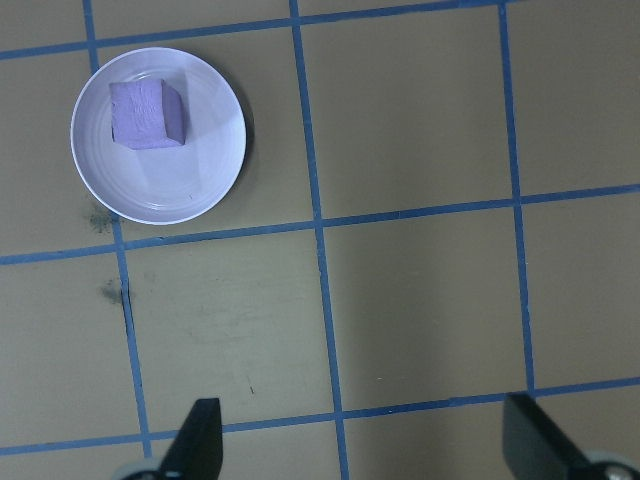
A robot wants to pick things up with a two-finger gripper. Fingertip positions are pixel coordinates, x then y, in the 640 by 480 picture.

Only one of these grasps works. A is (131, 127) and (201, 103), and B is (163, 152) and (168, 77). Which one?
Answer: B

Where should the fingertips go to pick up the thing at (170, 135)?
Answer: [[110, 132], [187, 119]]

